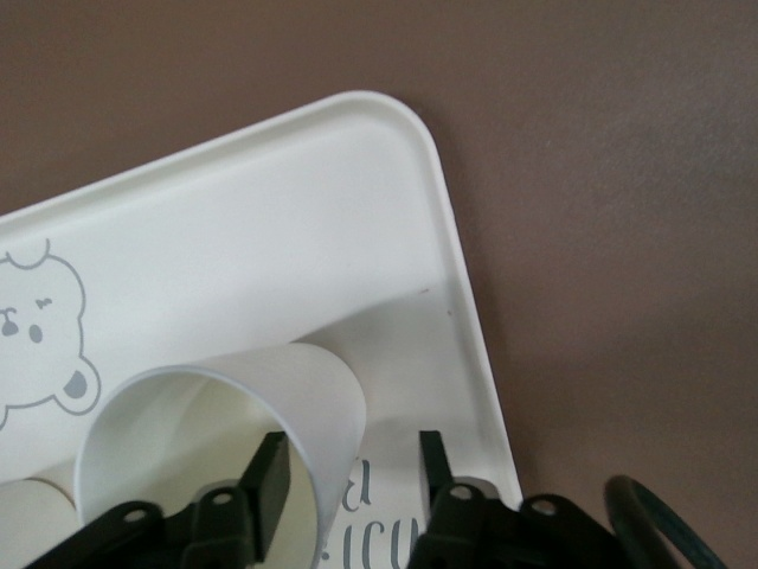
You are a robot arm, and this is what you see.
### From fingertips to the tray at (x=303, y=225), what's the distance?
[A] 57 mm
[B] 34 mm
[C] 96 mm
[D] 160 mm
[C] 96 mm

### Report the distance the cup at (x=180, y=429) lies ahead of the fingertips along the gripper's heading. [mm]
13 mm

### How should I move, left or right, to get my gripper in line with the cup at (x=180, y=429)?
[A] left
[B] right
[A] left

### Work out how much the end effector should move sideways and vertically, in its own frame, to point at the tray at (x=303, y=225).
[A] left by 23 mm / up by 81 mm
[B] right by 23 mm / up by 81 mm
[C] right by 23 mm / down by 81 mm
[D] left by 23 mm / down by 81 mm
[A] left by 23 mm / up by 81 mm

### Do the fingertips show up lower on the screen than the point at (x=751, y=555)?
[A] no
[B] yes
[A] no

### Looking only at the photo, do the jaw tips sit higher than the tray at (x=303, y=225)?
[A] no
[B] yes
[A] no

